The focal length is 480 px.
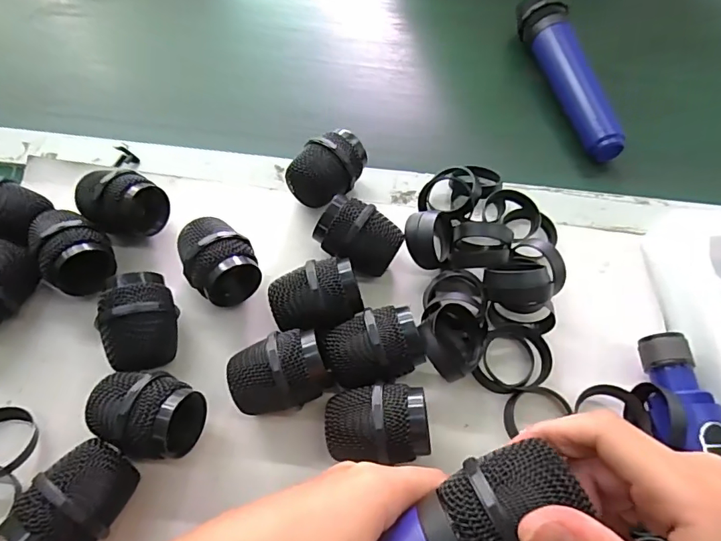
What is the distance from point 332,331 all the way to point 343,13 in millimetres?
795

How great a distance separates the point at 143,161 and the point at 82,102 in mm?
556

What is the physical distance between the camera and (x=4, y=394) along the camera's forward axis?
0.312m

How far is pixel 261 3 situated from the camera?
2.908ft

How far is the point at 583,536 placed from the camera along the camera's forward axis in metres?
0.162

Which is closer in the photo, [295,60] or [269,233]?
[269,233]

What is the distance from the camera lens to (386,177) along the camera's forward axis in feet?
1.336

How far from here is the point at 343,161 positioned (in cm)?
35.9

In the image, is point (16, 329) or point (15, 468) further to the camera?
point (16, 329)

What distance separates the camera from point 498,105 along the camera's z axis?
1.636 ft

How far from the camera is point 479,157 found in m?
0.490

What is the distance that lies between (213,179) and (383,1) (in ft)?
2.090

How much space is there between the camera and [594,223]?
0.390m

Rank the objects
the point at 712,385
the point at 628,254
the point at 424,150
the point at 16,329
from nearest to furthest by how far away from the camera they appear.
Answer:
the point at 712,385
the point at 16,329
the point at 628,254
the point at 424,150

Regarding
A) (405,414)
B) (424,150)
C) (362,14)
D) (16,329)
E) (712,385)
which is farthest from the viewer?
(362,14)

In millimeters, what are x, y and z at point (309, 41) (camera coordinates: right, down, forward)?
(-100, -452, 940)

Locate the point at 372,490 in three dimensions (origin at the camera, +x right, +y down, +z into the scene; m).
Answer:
(0.005, 0.088, 0.191)

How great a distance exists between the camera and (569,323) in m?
0.351

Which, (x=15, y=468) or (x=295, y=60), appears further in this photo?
(x=295, y=60)

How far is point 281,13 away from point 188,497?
88.1 centimetres

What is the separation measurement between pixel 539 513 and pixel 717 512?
0.202ft

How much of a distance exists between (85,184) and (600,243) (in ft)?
1.299

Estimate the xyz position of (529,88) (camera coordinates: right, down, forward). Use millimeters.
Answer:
(173, -187, 488)
